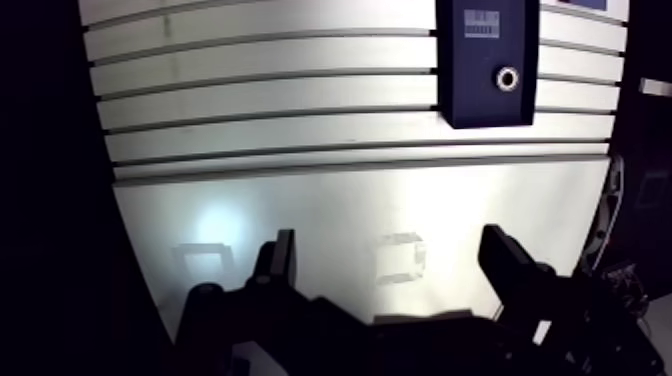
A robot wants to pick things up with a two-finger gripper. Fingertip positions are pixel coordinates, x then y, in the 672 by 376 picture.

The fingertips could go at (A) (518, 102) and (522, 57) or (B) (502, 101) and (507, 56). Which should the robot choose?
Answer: B

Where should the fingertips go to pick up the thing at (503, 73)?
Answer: [[498, 98], [512, 58]]

